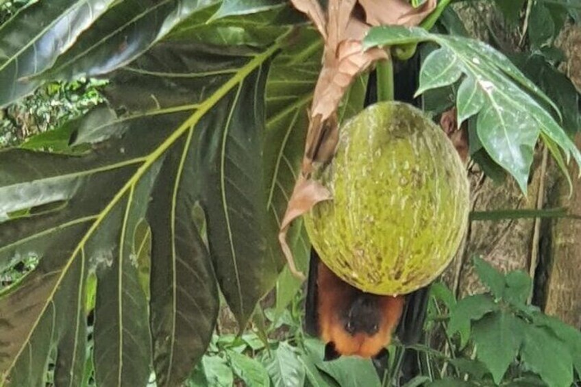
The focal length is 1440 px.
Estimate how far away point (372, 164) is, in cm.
111.6
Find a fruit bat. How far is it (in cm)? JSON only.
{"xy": [347, 314], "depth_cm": 129.0}
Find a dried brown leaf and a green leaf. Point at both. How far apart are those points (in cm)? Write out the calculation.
Dried brown leaf: at (297, 209), depth ≈ 111.9 cm
Green leaf: at (290, 145), depth ≈ 152.0 cm
Offset across the image ≈ 6.3 cm
Depth offset = 152.0 − 111.9 = 40.1 cm
Total distance = √(offset across the image² + depth offset²) = √(6.3² + 40.1²) = 40.6 cm
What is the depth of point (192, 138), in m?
1.425
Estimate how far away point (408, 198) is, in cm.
110.4
